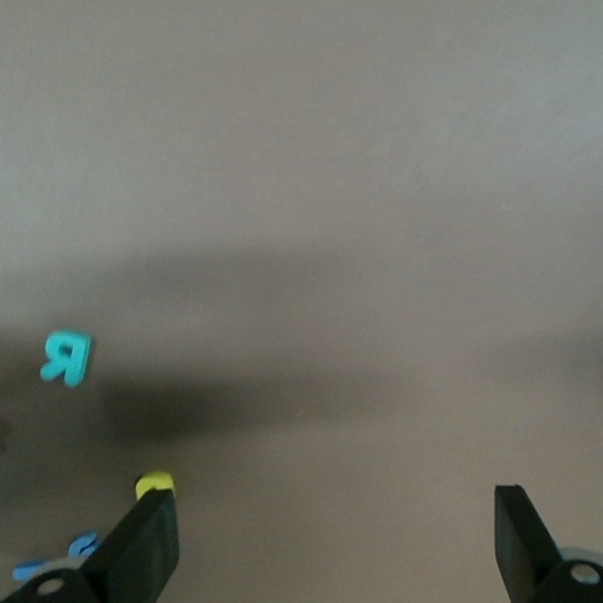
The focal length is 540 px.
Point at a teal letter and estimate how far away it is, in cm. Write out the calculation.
Location: (66, 344)
Endpoints: (46, 354), (87, 362)
Apparent size = √((87 − 46)² + (362 − 354)²) = 42 px
Physical size ≈ 2.7 cm
Depth = focal length × physical size ÷ apparent size = 540 × 2.7 ÷ 42 = 34.7 cm
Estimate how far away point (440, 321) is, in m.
0.354
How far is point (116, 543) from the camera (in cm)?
11.9
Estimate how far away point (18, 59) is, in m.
0.321
